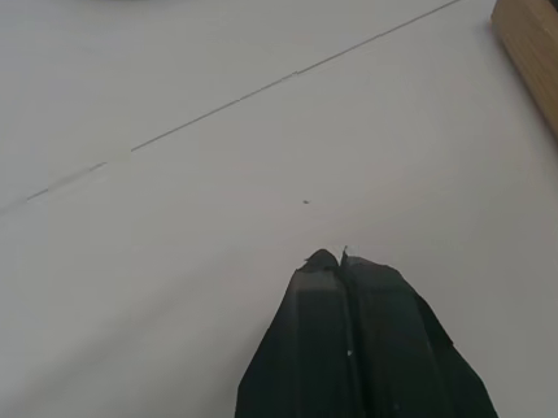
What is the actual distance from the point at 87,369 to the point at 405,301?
3.47 inches

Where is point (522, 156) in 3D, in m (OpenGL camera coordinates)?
(0.086, 0.019, -0.179)

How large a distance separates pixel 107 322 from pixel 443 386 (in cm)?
9.8

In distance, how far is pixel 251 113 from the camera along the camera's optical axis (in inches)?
7.55

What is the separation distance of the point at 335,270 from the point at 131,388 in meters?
0.068

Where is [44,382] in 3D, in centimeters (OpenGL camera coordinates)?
(-5.7, -4.2, -12.4)

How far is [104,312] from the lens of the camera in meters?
0.136

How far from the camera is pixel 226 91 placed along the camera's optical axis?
20.1 cm

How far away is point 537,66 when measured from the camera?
18.5 centimetres

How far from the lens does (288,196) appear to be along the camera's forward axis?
16.4 centimetres

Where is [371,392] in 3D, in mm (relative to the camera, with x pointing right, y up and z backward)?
(11, -22, -59)

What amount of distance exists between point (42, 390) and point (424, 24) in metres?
0.208

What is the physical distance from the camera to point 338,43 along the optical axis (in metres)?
0.222

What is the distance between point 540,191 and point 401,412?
136 mm

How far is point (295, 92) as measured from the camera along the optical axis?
0.656ft

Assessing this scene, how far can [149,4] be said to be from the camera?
0.250m

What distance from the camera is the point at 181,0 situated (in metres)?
0.251
